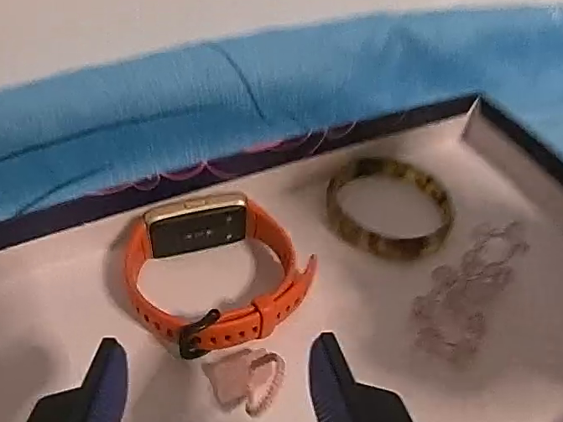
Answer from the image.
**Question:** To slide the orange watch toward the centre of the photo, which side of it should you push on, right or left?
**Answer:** left

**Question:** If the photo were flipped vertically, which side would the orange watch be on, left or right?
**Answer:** left

